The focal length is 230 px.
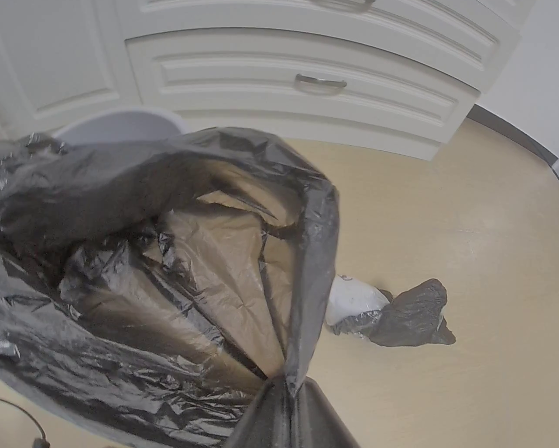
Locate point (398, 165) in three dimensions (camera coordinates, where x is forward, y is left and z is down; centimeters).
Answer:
(59.2, -33.2, -17.3)

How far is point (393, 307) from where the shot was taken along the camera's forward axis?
0.268 meters

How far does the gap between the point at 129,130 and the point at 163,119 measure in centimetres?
5.8

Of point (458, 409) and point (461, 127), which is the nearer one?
point (458, 409)

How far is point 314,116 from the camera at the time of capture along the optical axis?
53.1cm

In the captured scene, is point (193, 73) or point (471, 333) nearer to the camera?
point (471, 333)

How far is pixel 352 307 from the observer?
27.9 centimetres

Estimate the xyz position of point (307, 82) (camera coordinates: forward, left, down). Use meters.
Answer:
(0.454, -0.058, -0.305)

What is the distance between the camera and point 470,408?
0.812 feet

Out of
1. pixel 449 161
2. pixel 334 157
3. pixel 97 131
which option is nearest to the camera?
pixel 97 131

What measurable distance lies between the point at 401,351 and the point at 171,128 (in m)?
0.444

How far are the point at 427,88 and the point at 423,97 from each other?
2.6 centimetres

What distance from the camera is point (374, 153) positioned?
23.84 inches

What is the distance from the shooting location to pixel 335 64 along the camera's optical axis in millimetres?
418

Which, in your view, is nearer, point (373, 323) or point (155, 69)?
point (373, 323)

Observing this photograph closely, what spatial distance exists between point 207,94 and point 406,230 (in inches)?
20.94

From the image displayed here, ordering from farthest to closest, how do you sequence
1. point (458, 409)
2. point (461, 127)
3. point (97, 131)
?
1. point (461, 127)
2. point (458, 409)
3. point (97, 131)

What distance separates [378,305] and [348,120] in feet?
1.475

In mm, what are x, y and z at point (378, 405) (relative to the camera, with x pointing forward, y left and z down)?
(258, -153, 271)

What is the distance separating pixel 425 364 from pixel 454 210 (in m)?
0.430

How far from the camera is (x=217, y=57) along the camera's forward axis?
1.321ft

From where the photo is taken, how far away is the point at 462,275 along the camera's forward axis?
1.346ft

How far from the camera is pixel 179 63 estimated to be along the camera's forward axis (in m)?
0.402
